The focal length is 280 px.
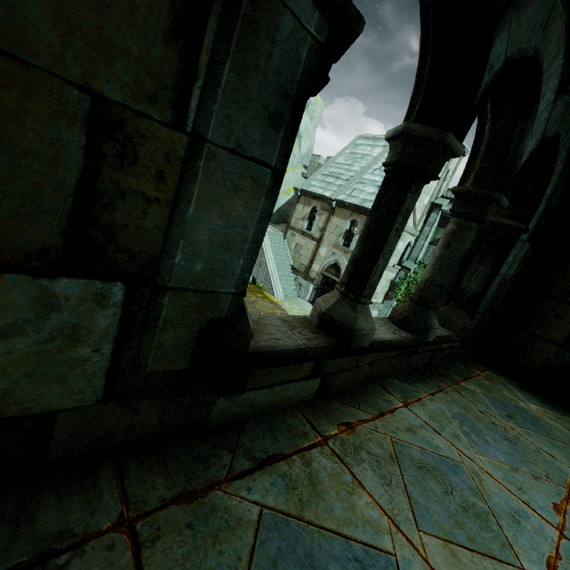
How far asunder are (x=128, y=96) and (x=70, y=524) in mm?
1106

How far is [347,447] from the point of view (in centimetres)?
142

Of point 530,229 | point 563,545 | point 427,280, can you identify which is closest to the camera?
point 563,545

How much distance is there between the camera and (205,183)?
2.59 feet

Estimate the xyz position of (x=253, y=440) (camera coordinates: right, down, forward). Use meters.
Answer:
(-0.14, 0.69, 1.26)

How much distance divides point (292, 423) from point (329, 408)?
32 cm

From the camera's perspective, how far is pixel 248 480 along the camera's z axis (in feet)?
3.53

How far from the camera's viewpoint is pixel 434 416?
6.52 feet

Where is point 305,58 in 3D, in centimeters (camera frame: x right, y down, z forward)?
(6, -64, 81)

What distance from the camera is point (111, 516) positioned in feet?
2.72

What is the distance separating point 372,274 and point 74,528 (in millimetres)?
1543

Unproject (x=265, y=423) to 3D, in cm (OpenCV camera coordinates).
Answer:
(-9, 67, 138)

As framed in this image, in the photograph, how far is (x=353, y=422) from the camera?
161cm

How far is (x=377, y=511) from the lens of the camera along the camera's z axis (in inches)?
44.9

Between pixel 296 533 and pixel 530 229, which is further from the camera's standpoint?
pixel 530 229

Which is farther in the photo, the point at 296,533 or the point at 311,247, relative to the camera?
the point at 311,247

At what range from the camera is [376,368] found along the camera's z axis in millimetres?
2047

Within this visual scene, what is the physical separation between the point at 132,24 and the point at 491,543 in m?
2.08

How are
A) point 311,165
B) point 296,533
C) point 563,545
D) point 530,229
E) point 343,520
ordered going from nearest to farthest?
point 296,533 < point 343,520 < point 563,545 < point 530,229 < point 311,165

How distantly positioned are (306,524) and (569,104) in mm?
3122

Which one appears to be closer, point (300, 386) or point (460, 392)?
point (300, 386)

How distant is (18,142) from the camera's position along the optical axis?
1.82 feet

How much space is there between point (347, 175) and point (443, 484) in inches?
863
